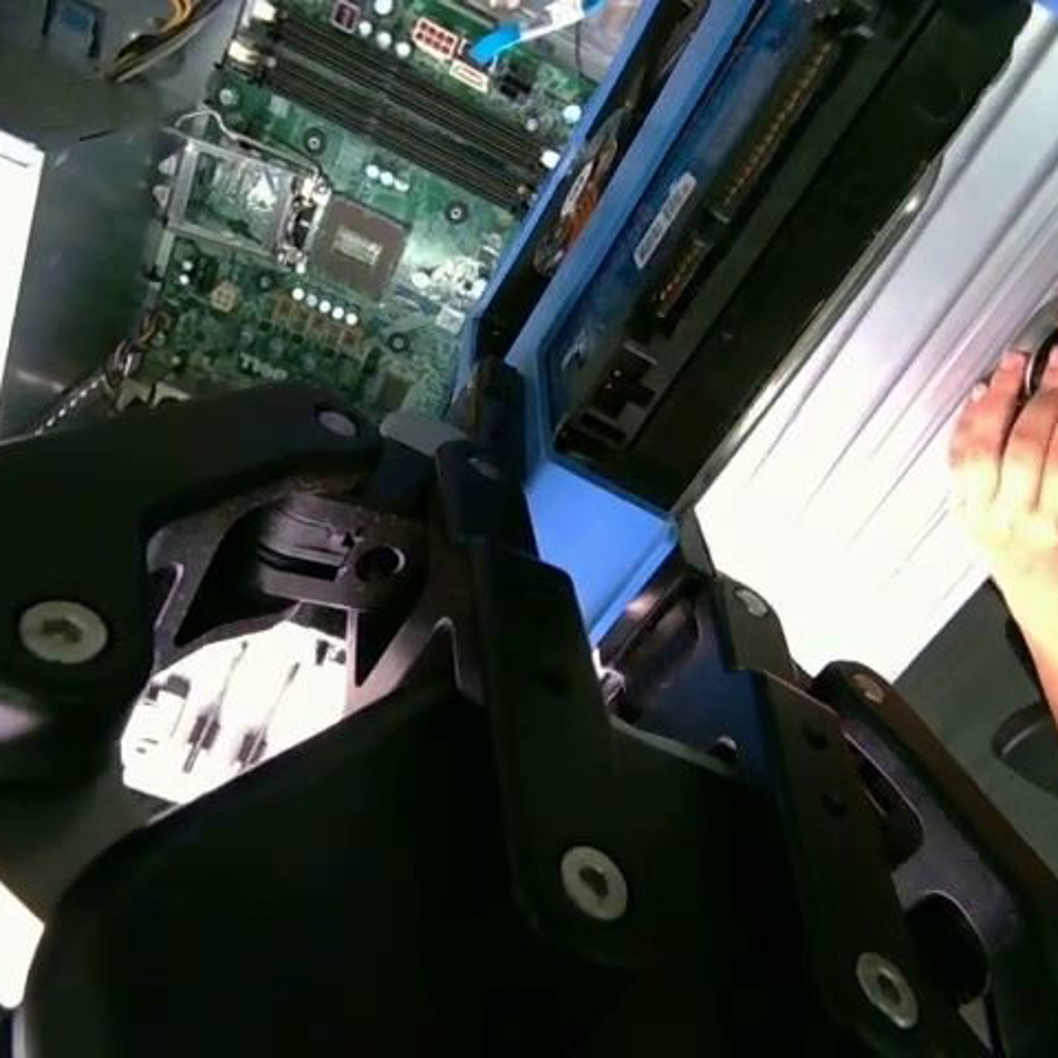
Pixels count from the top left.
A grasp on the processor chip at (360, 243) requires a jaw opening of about 4.0 cm.
